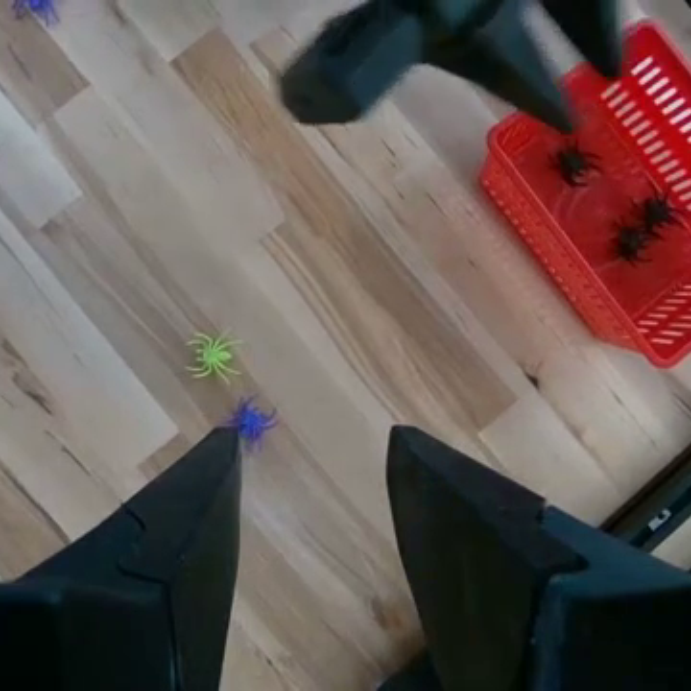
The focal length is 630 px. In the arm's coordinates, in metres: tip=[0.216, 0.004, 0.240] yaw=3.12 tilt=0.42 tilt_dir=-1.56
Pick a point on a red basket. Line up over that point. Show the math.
Red basket: pixel (665, 141)
Spot straight below the gripper: (289, 406)
Offset right in the picture ≈ 0.218 m
Offset up in the picture ≈ 0.154 m
Picture right, in the arm's axes = (cos(yaw), sin(yaw)) = (cos(3.12), sin(3.12)) = (-1.000, 0.022)
Picture up, in the arm's axes = (-sin(yaw), cos(yaw)) = (-0.022, -1.000)
Move = offset right × picture right + offset up × picture up = 0.218 × (-1.000, 0.022) + 0.154 × (-0.022, -1.000) = (-0.221, -0.149) m
New position = tip + move = (0.216, 0.004) + (-0.221, -0.149) = (-0.005, -0.145) m
Length of the move = √((-0.221)² + (-0.149)²) = 0.267 m
Already lined up (within 0.02 m)? 0.267 ≥ 0.02, so no
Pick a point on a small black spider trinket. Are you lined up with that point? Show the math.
Small black spider trinket: pixel (574, 162)
Spot straight below the gripper: (289, 406)
Offset right in the picture ≈ 0.173 m
Offset up in the picture ≈ 0.148 m
Picture right, in the arm's axes = (cos(yaw), sin(yaw)) = (cos(3.12), sin(3.12)) = (-1.000, 0.022)
Picture up, in the arm's axes = (-sin(yaw), cos(yaw)) = (-0.022, -1.000)
Move = offset right × picture right + offset up × picture up = 0.173 × (-1.000, 0.022) + 0.148 × (-0.022, -1.000) = (-0.176, -0.144) m
New position = tip + move = (0.216, 0.004) + (-0.176, -0.144) = (0.040, -0.140) m
Length of the move = √((-0.176)² + (-0.144)²) = 0.227 m
Lined up (within 0.02 m)? 0.227 ≥ 0.02, so no
